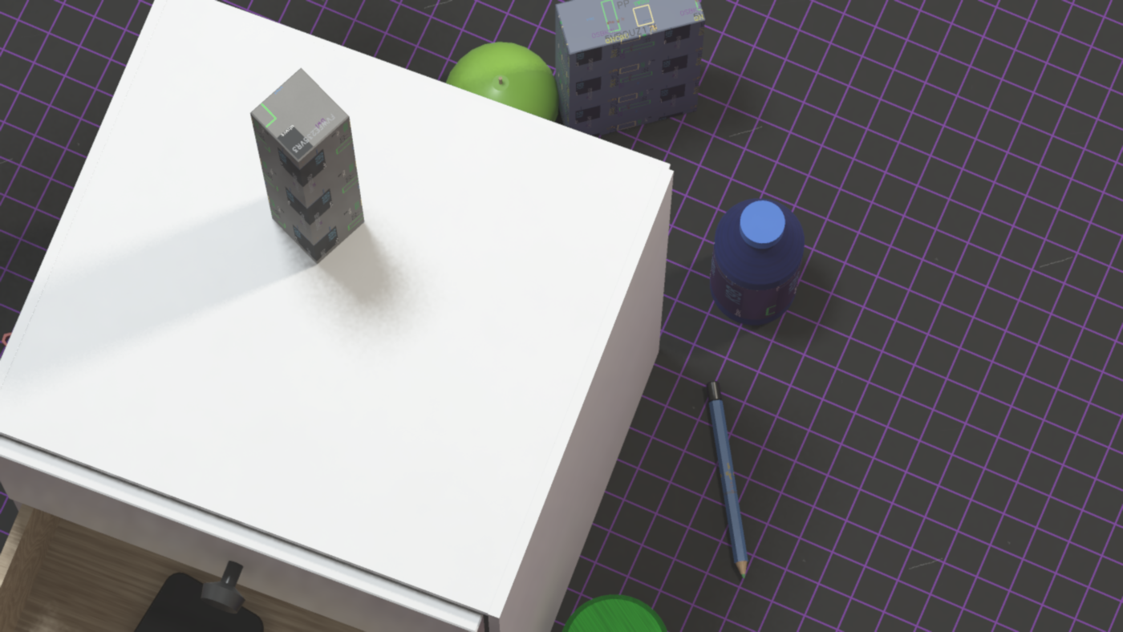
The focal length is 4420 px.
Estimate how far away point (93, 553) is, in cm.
290.8
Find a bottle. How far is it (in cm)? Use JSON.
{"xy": [756, 261], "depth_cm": 299.0}
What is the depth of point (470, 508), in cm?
264.1
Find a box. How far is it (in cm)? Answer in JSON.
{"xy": [626, 62], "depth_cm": 300.2}
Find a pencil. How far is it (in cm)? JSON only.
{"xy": [727, 476], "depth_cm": 306.4}
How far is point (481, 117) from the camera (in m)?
2.708
